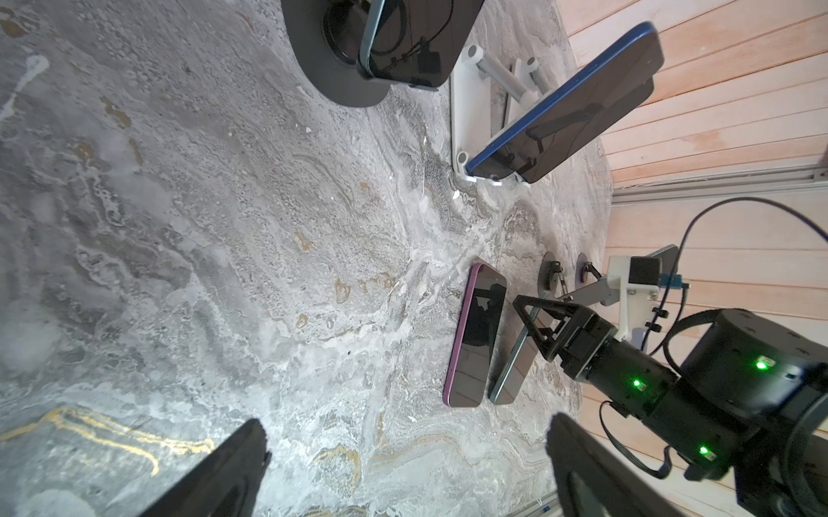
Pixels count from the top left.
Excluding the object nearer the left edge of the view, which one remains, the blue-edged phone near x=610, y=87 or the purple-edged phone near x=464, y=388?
the blue-edged phone
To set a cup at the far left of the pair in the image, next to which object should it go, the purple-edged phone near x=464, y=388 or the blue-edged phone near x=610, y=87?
the purple-edged phone
